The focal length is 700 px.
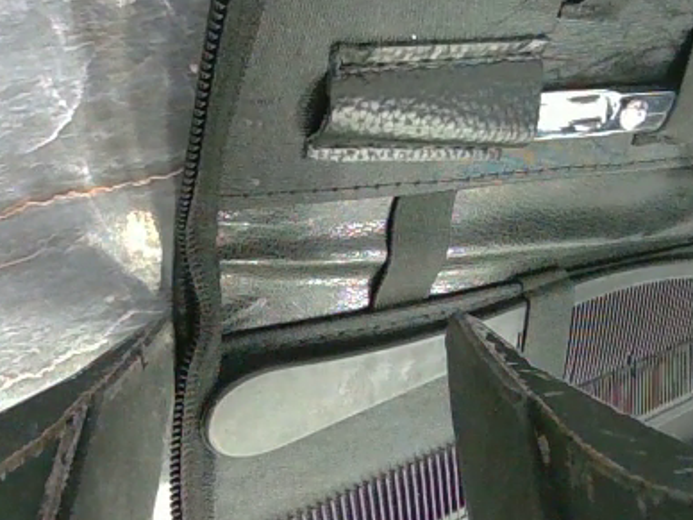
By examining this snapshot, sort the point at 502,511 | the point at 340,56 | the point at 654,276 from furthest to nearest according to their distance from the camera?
1. the point at 654,276
2. the point at 340,56
3. the point at 502,511

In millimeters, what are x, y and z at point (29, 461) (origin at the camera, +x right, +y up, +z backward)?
(-35, -22, -76)

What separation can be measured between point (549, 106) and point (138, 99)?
0.09 m

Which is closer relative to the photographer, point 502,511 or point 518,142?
point 502,511

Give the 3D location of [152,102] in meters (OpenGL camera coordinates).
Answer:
(-0.035, 0.029, -0.126)

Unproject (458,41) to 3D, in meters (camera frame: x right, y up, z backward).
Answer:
(0.023, 0.045, -0.144)

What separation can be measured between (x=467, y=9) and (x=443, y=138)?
2.7cm

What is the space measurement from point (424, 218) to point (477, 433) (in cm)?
6.0

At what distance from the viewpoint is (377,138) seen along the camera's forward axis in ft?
0.47

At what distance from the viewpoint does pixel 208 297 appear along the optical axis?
14.4 cm

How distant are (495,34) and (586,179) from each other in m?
0.06

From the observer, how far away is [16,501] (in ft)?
0.23

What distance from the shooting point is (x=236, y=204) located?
13.7cm

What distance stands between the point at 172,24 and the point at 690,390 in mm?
224

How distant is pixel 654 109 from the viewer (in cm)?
18.3

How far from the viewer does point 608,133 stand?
0.593ft

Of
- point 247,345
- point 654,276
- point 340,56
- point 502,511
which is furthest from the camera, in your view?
point 654,276

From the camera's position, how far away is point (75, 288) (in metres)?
0.14

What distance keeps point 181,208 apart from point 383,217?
0.158ft

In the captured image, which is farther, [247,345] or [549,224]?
[549,224]

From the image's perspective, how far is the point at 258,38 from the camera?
0.12 m

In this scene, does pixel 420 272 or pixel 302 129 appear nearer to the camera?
pixel 302 129

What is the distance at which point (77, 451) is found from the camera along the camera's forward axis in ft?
0.29
